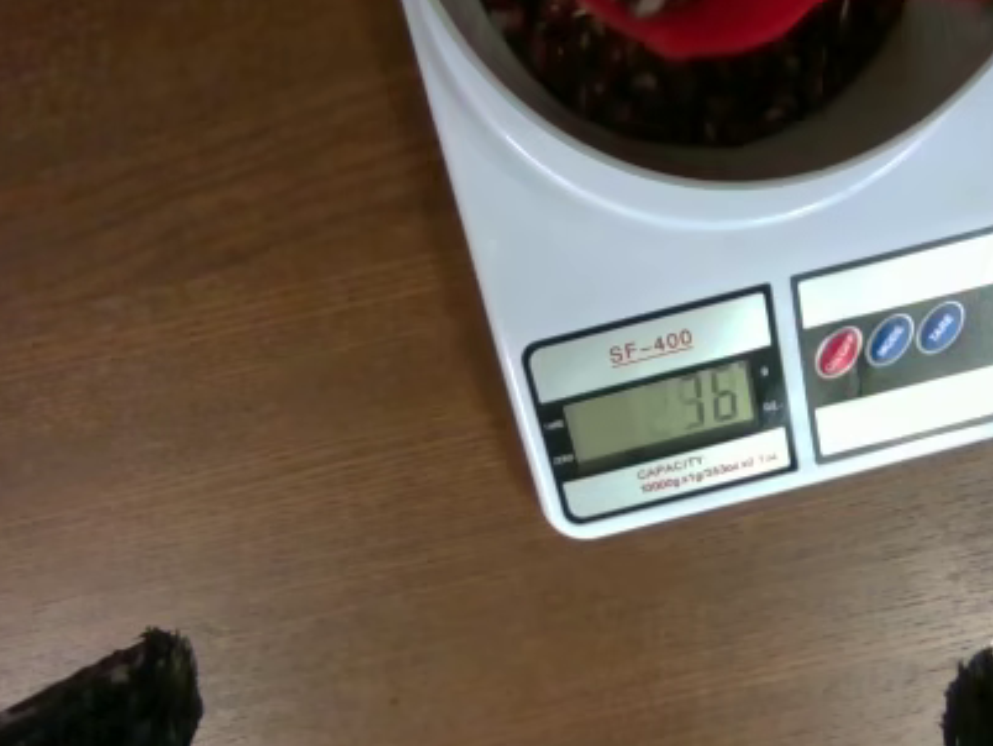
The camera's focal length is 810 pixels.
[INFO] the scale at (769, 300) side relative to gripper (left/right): right
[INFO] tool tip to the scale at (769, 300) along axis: 13 cm
